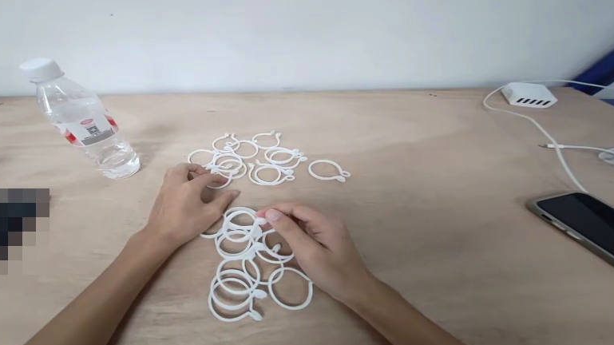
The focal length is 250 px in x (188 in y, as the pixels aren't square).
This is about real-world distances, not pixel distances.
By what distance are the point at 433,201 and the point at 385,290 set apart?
18.1 cm

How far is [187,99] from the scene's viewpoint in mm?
470

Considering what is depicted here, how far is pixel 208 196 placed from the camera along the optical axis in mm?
333

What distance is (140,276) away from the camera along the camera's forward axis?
0.215m

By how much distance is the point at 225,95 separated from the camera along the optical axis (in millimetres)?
505

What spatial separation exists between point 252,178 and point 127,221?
18.4 centimetres

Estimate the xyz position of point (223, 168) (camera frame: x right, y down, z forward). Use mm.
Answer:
(-120, -6, 357)

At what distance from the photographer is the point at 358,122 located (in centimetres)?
48.7

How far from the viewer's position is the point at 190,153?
370 millimetres

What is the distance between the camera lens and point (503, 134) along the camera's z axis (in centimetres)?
53.0

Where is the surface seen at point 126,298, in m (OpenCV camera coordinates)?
(-0.159, 0.154, 0.207)

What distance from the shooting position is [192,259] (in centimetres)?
27.4

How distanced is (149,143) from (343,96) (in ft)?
1.359

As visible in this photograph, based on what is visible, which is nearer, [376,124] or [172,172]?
[172,172]

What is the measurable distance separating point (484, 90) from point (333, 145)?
441mm

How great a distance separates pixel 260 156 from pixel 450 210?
0.812ft

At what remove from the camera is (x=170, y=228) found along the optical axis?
0.792 ft

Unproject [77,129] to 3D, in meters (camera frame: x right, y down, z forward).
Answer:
(-0.247, -0.058, 0.205)

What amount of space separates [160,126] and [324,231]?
363 mm
